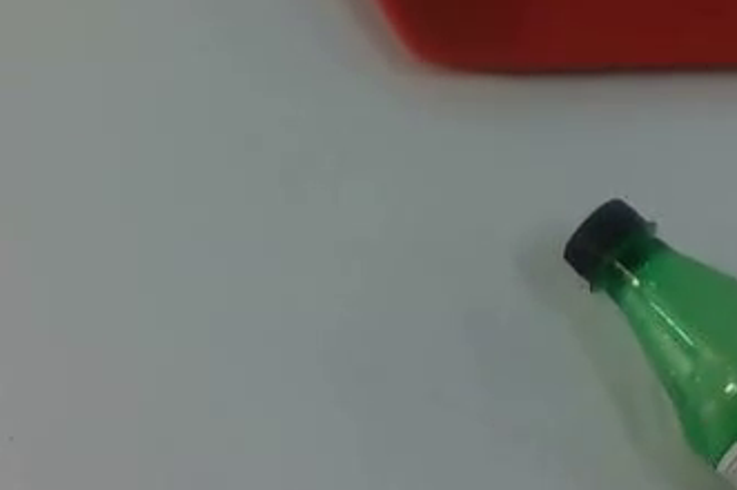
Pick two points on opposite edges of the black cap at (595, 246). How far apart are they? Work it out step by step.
Actual size ≈ 2.7 cm
Opposite edges: (572, 268), (633, 212)
Size in pixels = √((633 - 572)² + (268 - 212)²) = 83 px
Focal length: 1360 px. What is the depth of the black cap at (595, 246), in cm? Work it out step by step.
Depth = focal length · actual size / size in pixels = 1360 · 2.7 / 83 = 44.2 cm
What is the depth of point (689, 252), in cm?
49.8
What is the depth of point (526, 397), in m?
0.457
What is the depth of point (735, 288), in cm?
43.8
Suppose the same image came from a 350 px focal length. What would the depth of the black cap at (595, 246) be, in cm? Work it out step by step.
Depth = focal length · actual size / size in pixels = 350 · 2.7 / 83 = 11.4 cm
